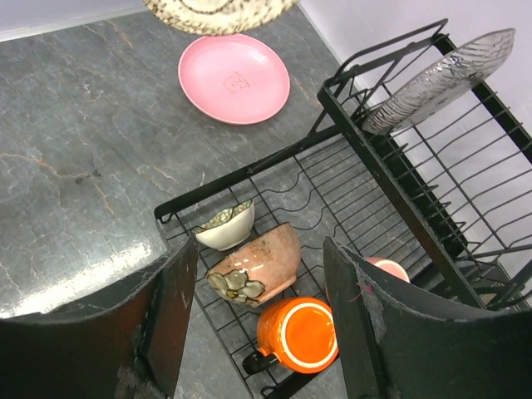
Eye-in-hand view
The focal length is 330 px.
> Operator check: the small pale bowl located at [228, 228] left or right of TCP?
Left.
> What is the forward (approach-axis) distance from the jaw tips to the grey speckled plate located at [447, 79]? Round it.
17 cm.
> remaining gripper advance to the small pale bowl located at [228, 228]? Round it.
16 cm.
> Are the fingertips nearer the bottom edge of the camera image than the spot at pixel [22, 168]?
Yes.
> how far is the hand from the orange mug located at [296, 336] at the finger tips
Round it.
26 cm.
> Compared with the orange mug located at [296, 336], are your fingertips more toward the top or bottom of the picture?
Top.
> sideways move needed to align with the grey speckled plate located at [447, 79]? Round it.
16 cm right.
